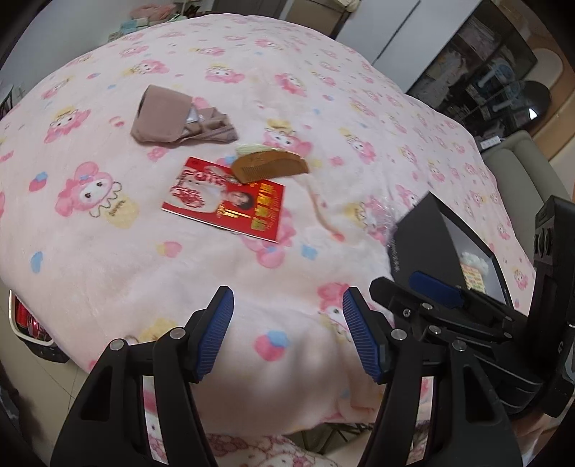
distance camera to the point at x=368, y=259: 289mm.
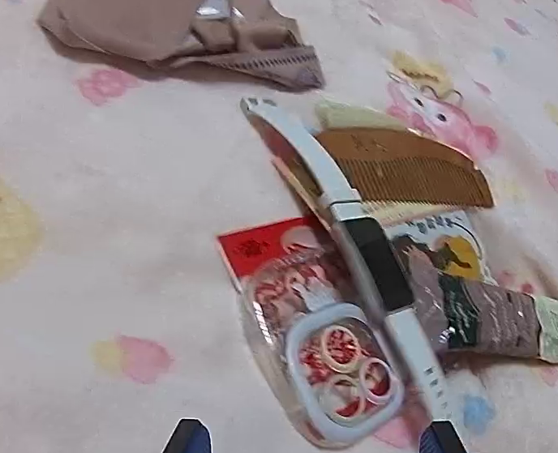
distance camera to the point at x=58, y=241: 165mm.
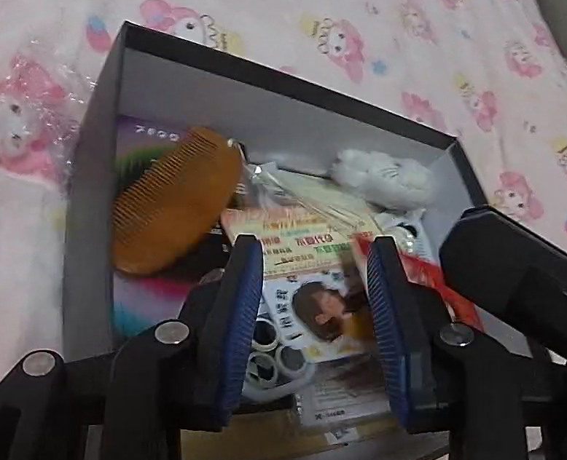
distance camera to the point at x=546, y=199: 558mm.
